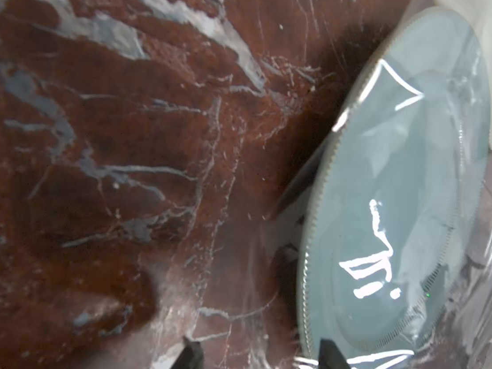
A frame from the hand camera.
To group a napkin with the grey-blue plate near (x=399, y=180), which side of the photo, right or left, should it be placed on?

Right

Of the right or left border of the picture, which does the plastic wrap near (x=413, y=219) sit nearer to?

Right

